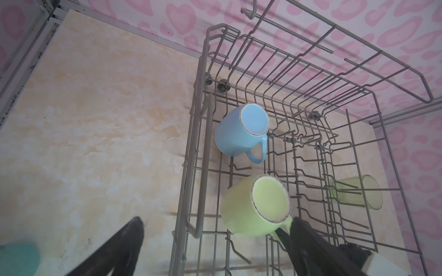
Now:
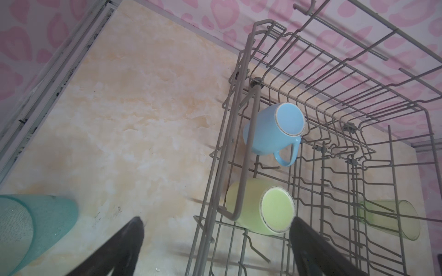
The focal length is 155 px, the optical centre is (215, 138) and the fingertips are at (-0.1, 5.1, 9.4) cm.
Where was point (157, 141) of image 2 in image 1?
[125, 160]
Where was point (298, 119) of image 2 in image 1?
[262, 118]
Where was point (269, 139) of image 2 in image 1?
[239, 140]
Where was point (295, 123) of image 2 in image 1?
[259, 123]
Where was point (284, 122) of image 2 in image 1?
[249, 123]
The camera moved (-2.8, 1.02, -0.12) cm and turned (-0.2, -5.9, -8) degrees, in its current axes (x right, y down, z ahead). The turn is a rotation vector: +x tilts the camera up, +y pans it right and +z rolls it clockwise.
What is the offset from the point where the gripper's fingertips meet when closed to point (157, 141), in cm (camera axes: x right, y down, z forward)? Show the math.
Match in image 1: (125, 160)
Lens distortion: small
Corrected for the turn = (125, 160) rotated by (0.2, 5.9, 8) degrees = (143, 147)
Parallax in x = 143 − 157 = -14 px
Pixels from centre = 143 − 215 = -72 px
Depth = (focal length × move right − pixels from centre × move ahead) / parallax = (155 × (-2.8) − (-72) × (-0.12)) / (-14) = (-434 − 8.64) / (-14) = -442.64 / (-14) = 31.6 cm
Right of the camera = (x − centre x) × depth / focal length = (157 − 215) × 31.6 / 155 = -11.8 cm
Down from the camera = (y − centre y) × depth / focal length = (141 − 138) × 31.6 / 155 = 0.6 cm
Offset = (right, down, depth) − fingertips = (-11.8, 0.6, 31.6) − (-0.1, 5.1, 9.4) = (-11.7, -4.5, 22.2) cm
Would closing now pinch that exact spot? no
